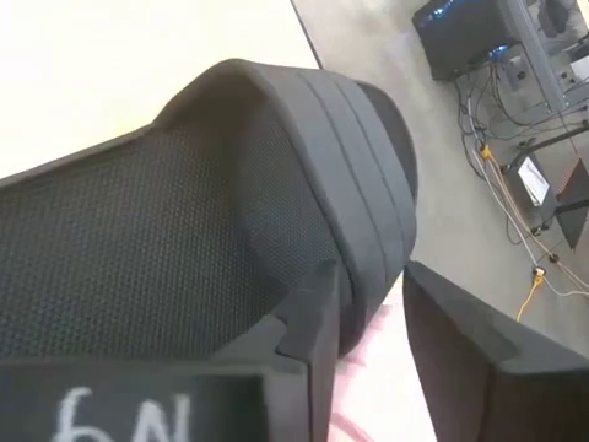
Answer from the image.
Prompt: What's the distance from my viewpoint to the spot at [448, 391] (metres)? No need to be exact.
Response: approx. 0.07m

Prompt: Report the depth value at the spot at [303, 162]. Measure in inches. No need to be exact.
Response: approx. 4in

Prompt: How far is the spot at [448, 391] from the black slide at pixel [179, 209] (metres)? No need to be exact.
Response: approx. 0.09m

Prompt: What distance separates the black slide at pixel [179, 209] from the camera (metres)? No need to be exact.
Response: approx. 0.12m

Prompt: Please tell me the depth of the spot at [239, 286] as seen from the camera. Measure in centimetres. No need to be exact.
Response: approx. 12cm

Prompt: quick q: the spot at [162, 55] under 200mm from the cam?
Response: yes

